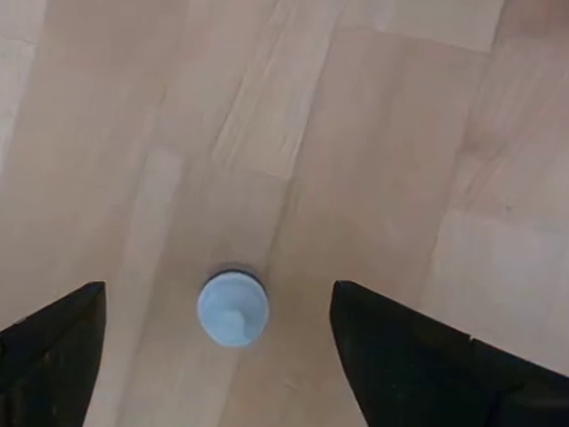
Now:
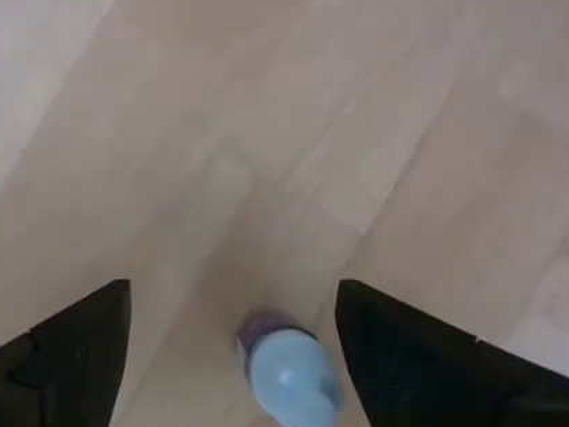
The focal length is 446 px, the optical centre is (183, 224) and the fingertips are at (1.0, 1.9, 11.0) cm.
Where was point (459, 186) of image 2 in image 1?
[361, 116]
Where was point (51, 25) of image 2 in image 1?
out of view
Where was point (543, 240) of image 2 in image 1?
[446, 142]
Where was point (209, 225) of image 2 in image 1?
[156, 210]
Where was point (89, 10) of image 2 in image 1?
[17, 64]
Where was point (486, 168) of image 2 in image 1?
[380, 94]
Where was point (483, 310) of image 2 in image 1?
[409, 216]
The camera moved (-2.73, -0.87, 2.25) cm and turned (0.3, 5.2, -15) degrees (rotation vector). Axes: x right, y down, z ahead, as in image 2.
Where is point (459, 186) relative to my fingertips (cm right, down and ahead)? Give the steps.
In image 1: (361, 116)
Lens distortion: small
Without the rotation = (361, 116) rotated by (-0.3, -5.2, 15) degrees = (336, 165)
Disparity in x = 336 - 459 = -123 px
Pixels from centre = 336 - 183 = 153 px
Depth = (focal length * move right - pixels from centre * move ahead) / disparity = (446 * (-2.73) - 153 * 2.25) / (-123) = (-1217.58 - 344.25) / (-123) = -1561.83 / (-123) = 12.7 cm
Right of the camera = (x - centre x) * depth / focal length = (459 - 183) * 12.7 / 446 = 7.9 cm
Down from the camera = (y - centre y) * depth / focal length = (186 - 224) * 12.7 / 446 = -1.1 cm
From the fingertips = (right, down, depth) - fingertips = (7.9, -1.1, 12.7) - (1.0, 1.9, 11.0) = (6.9, -3.0, 1.7) cm
Between the fingers? no
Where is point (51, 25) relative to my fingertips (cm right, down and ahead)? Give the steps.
In image 1: out of view, so can't triangulate
Depth ~ 12.3 cm
Right of the camera = (x - centre x) * depth / focal length = (51 - 183) * 12.3 / 446 = -3.6 cm
Down from the camera = (y - centre y) * depth / focal length = (25 - 224) * 12.3 / 446 = -5.5 cm
From the fingertips = (right, down, depth) - fingertips = (-3.6, -5.5, 12.3) - (1.0, 1.9, 11.0) = (-4.6, -7.4, 1.3) cm
Between the fingers? no
